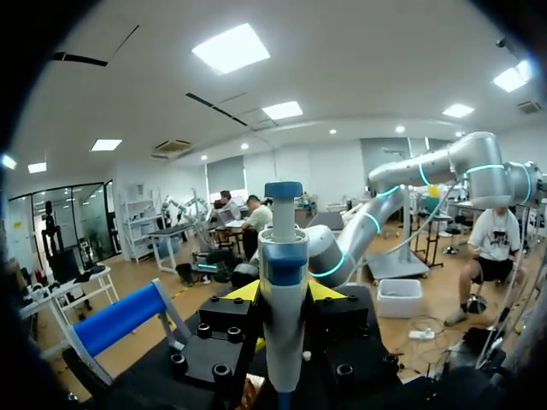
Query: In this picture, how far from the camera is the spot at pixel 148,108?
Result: Roughly 1663 mm
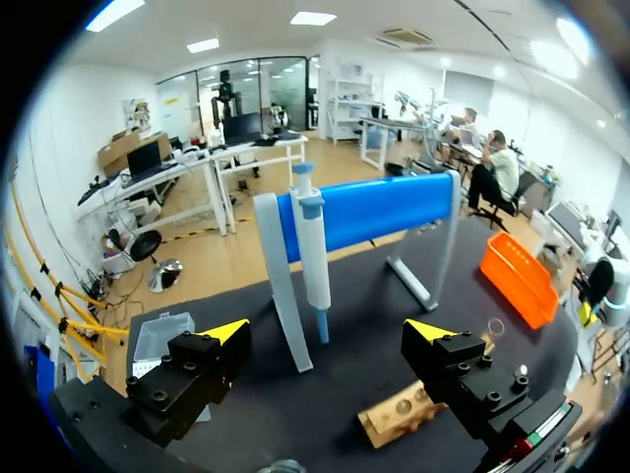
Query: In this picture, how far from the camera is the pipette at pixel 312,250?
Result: Roughly 185 mm
